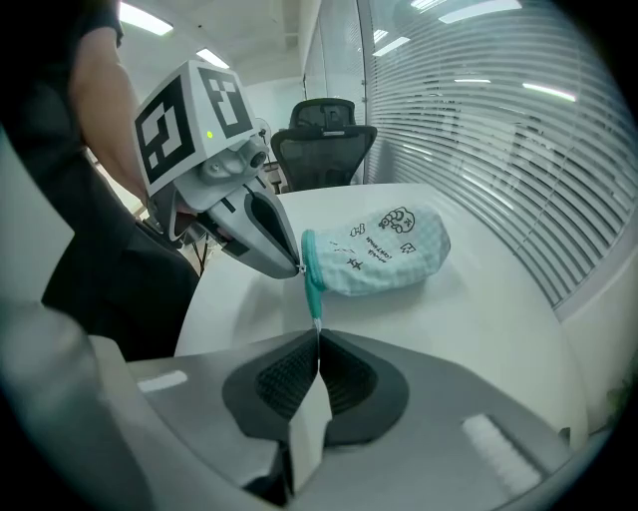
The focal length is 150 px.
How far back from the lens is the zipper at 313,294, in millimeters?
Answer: 148 mm.
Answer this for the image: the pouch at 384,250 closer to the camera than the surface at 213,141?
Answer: No.
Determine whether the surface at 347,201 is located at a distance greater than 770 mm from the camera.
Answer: No.
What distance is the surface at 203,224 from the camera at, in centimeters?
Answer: 10.9 cm.
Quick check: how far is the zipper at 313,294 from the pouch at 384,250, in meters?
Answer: 0.104 m.
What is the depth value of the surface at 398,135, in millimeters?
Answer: 531 mm.
